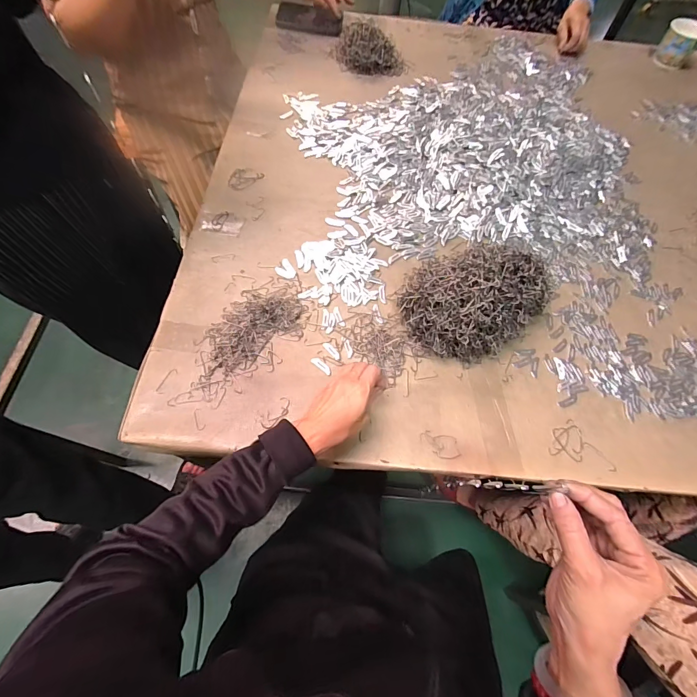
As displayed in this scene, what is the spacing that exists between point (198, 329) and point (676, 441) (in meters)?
0.726

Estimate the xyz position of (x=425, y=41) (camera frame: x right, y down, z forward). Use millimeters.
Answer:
(209, -829, 978)

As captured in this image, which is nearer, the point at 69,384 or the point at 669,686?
the point at 669,686

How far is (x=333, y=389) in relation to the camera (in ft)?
1.435

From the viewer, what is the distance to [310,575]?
0.484 m

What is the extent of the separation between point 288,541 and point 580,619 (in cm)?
37.4

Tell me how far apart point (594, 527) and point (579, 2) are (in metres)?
1.316

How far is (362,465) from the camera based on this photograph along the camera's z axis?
0.490m

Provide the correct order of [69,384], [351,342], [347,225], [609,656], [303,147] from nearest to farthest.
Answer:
[609,656] < [351,342] < [347,225] < [303,147] < [69,384]

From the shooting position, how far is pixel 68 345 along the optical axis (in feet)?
4.447

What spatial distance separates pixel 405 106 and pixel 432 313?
1.802 feet

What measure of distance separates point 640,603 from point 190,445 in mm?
475

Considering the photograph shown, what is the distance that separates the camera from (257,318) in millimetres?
566

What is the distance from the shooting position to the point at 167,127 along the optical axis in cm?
83.0

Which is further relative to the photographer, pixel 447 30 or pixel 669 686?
pixel 447 30

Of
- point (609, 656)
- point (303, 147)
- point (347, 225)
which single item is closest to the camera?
point (609, 656)

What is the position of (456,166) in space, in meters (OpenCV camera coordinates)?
(0.214, -0.361, 0.716)

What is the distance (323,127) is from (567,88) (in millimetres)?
632

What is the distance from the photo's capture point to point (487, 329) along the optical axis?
524mm

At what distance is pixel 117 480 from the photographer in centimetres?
78.5

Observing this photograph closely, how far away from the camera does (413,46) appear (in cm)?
95.6

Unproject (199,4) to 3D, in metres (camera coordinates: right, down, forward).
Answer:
(-0.335, -0.773, 0.812)

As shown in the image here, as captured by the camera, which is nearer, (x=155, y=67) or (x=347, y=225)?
(x=347, y=225)
